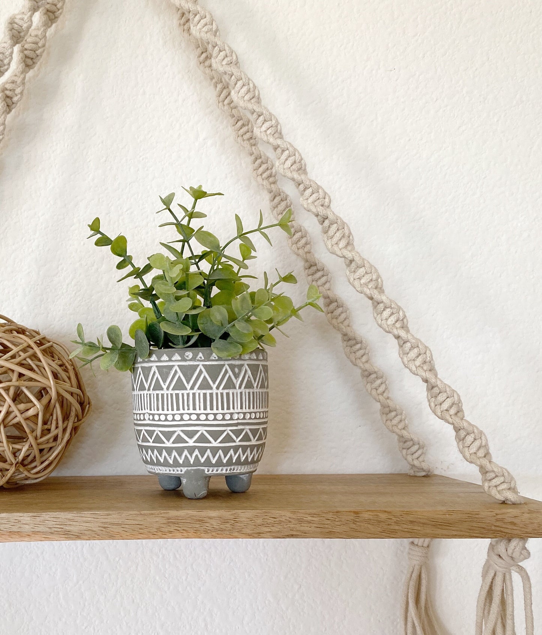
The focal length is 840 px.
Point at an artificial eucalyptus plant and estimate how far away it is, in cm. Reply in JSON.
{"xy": [195, 292], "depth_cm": 59.5}
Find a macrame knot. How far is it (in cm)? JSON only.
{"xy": [507, 554], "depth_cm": 58.4}
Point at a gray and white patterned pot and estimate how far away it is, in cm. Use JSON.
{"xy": [200, 416], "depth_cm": 57.7}
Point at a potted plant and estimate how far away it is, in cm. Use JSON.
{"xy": [198, 348], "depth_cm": 58.4}
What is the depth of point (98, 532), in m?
0.538
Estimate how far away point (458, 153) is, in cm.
74.7
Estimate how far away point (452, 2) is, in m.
0.753
